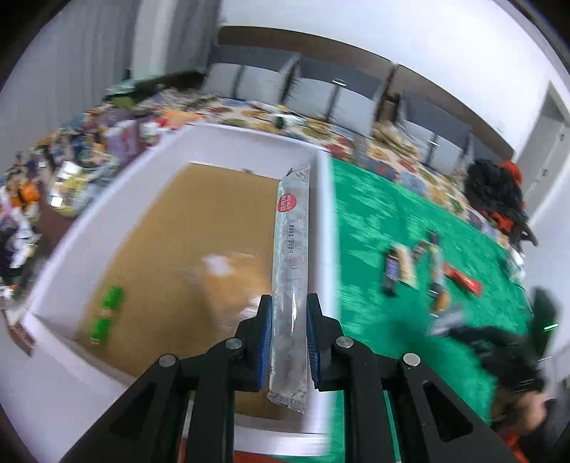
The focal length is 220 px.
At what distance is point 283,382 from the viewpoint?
3.78 inches

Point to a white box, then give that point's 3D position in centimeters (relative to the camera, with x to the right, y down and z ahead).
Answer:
(322, 220), at (4.5, -3.1, 27.7)

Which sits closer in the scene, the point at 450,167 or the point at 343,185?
the point at 343,185

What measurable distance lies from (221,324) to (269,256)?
13.1 centimetres

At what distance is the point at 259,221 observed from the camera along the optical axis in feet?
1.254

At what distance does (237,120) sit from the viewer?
0.888 m

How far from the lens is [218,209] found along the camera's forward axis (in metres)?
0.378

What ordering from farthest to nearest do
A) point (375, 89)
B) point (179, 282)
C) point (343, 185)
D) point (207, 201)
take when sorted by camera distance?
point (375, 89)
point (343, 185)
point (207, 201)
point (179, 282)

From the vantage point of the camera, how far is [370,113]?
1.100 meters

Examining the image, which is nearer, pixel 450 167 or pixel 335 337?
pixel 335 337

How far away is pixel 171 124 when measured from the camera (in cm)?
67.9

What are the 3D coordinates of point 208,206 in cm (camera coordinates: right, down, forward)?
(-14.5, -7.0, 37.7)

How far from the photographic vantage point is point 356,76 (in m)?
1.006

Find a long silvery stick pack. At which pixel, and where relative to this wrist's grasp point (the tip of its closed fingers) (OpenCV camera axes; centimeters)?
[290,249], offset (0.2, -3.2, -0.5)

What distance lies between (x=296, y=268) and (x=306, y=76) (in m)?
1.375

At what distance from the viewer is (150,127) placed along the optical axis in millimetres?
552

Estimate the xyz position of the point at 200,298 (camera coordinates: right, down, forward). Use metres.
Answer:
(-0.115, 0.070, 0.265)

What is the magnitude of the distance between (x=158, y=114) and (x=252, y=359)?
112.8 cm

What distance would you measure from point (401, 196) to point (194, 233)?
573mm
